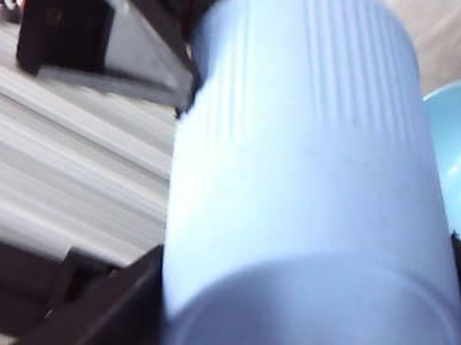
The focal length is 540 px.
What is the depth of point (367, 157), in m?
0.099
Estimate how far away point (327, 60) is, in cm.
11.3
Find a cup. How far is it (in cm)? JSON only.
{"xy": [308, 243], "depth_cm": 8.9}
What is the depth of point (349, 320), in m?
0.093
